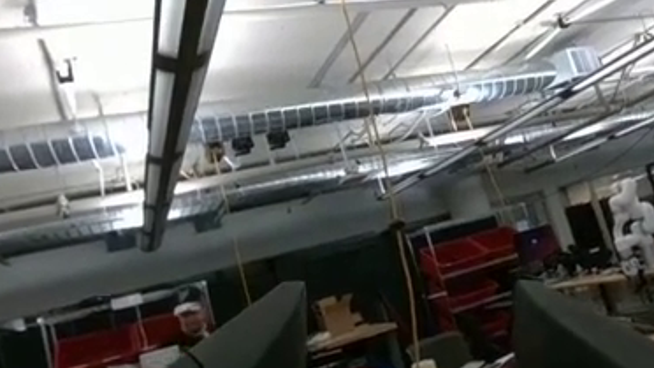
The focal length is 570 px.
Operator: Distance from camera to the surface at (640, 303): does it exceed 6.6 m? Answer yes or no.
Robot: No.
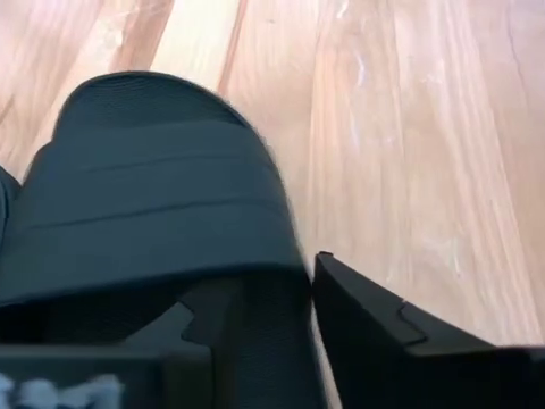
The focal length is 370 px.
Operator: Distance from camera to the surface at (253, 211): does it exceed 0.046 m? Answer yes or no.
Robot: Yes.
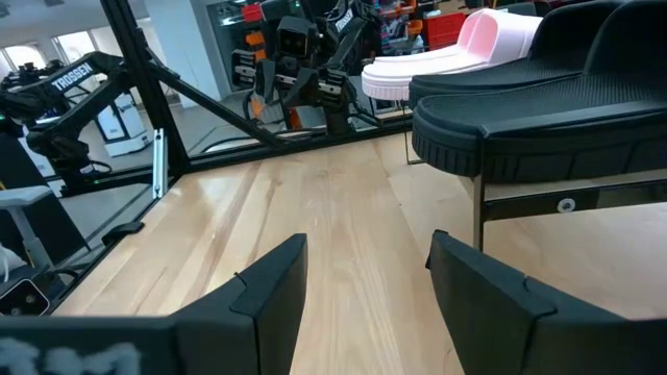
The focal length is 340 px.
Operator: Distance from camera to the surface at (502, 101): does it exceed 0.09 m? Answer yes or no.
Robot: Yes.
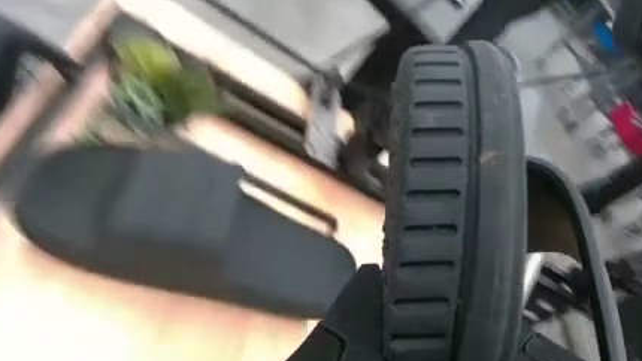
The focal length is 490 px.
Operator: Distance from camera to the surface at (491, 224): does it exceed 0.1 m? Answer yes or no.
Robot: No.
